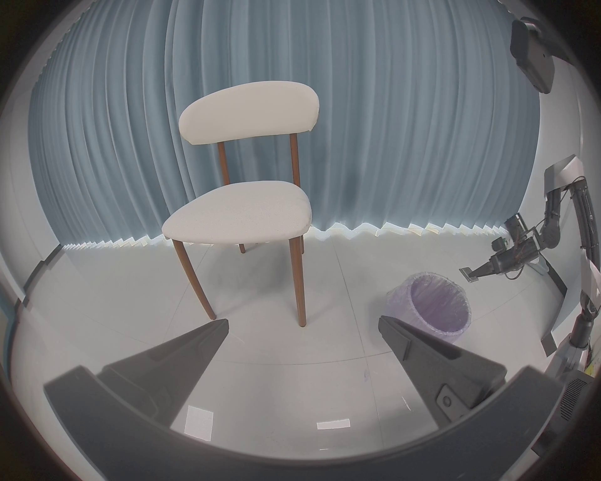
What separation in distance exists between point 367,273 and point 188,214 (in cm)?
79.3

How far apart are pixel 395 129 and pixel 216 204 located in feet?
3.028

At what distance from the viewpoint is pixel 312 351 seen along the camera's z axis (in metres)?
0.501

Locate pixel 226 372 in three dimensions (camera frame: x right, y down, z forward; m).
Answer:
(-0.250, 0.447, 0.428)

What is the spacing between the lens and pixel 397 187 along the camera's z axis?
890mm

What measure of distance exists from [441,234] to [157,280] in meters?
1.973

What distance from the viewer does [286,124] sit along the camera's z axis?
446 millimetres

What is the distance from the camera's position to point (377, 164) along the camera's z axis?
0.812 metres

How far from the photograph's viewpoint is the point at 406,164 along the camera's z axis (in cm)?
80.6

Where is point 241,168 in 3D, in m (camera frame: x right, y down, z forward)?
(-0.310, -0.387, 0.789)

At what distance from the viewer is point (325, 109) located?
2.003 ft

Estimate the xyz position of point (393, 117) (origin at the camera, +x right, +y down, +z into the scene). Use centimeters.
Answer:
(48.4, -64.2, 64.1)

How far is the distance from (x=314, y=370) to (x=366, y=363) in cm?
17.9

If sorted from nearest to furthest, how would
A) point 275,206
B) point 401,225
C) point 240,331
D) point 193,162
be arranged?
point 275,206
point 240,331
point 193,162
point 401,225

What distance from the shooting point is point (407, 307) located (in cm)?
37.7

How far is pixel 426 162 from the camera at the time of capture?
748 millimetres

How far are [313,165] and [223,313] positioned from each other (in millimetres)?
837

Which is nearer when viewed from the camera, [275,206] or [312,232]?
[275,206]

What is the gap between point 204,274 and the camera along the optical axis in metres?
0.788

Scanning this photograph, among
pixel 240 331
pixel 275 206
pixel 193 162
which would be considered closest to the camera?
pixel 275 206

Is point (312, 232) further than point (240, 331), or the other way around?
point (312, 232)

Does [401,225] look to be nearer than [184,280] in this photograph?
No

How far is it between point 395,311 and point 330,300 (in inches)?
11.76
